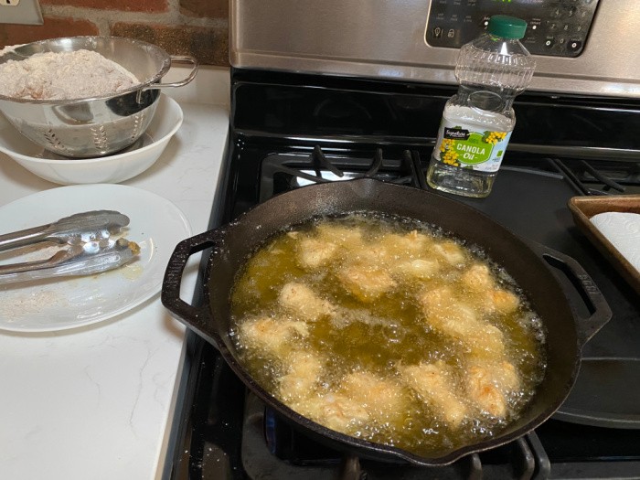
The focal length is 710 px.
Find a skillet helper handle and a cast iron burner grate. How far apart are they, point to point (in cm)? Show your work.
Skillet helper handle: pixel (582, 290), depth ≈ 77.8 cm
Cast iron burner grate: pixel (336, 169), depth ≈ 98.8 cm
Difference in the image plane ≈ 30.6 cm
Depth difference = 98.8 - 77.8 = 21.0 cm
Distance = sqrt(difference in the image plane^2 + depth difference^2) = sqrt(30.6^2 + 21.0^2) = 37.1 cm
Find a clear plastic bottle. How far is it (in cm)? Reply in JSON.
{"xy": [482, 110], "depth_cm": 99.0}
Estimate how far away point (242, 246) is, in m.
0.84
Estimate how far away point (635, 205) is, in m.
0.96
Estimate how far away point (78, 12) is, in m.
1.08
